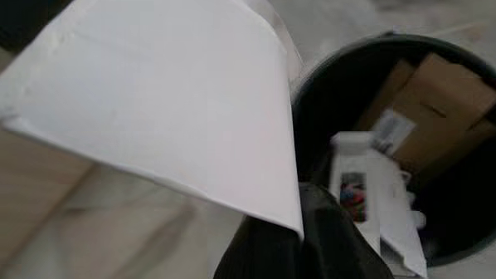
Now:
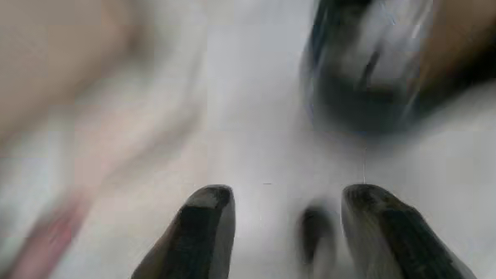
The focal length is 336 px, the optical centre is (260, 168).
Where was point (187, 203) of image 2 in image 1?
on the gripper
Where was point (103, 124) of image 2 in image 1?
[101, 228]
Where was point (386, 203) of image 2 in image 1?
on the gripper
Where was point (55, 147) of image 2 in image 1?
[58, 257]
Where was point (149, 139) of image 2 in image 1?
[147, 238]
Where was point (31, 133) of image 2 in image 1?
[34, 246]
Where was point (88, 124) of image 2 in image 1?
[87, 230]
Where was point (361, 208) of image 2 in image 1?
on the gripper
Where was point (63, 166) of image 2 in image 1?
[68, 276]
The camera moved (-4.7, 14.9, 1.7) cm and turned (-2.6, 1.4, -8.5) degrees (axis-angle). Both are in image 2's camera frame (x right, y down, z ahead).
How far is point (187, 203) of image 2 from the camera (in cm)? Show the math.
In image 1: it moves with the camera, so can't triangulate
Depth by eye ≈ 8.2 cm
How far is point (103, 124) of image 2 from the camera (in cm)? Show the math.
In image 1: (101, 228)
Lens distortion: small
Without the rotation = (101, 228) rotated by (2.6, -1.4, 8.5) degrees = (86, 188)
Disparity in y = 188 − 124 = 64 px
Pixels from centre = 188 − 168 = 20 px
Depth = (focal length × move down − pixels from centre × move ahead) / disparity = (336 × 14.9 − 20 × 1.7) / 64 = (5006.4 − 34) / 64 = 4972.4 / 64 = 77.7 cm
